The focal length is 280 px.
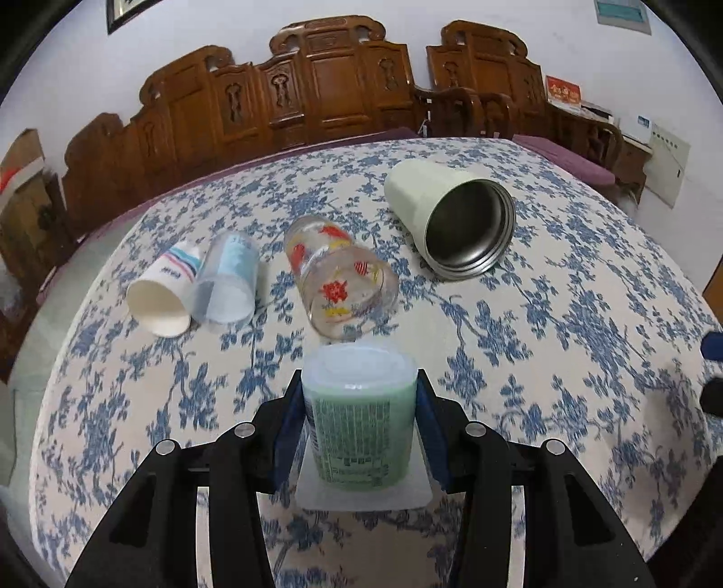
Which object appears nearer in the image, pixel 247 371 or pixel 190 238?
pixel 247 371

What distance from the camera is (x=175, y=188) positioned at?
105.1 centimetres

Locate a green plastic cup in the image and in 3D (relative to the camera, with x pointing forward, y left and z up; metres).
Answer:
(359, 416), at (0.094, 0.000, -0.039)

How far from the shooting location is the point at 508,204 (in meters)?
0.20

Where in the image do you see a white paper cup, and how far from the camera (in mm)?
[165, 290], 194 mm

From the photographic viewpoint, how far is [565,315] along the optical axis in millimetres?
191

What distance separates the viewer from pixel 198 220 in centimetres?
40.1

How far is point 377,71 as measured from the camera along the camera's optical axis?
0.91 m

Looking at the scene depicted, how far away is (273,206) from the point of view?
38.0 cm

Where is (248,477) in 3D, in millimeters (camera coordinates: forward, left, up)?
(62, 31, -47)

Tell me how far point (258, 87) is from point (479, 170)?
1098 millimetres

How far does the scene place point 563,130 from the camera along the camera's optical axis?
36.78 inches

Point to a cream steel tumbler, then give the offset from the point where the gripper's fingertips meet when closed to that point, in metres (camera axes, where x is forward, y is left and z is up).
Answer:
[452,222], offset (0.106, -0.084, 0.113)

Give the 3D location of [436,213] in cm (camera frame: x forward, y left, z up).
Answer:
(23.1, -6.7, 8.4)

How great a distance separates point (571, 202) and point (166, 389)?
57.4 cm

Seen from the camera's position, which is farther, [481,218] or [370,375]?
[481,218]

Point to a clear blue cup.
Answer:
[228, 285]

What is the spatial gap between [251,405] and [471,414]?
14.6cm

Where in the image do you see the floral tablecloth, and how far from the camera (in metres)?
(565, 339), 0.177 metres

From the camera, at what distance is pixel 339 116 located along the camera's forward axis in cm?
101.6

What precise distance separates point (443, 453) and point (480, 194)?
0.705 ft

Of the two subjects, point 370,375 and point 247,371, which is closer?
point 370,375
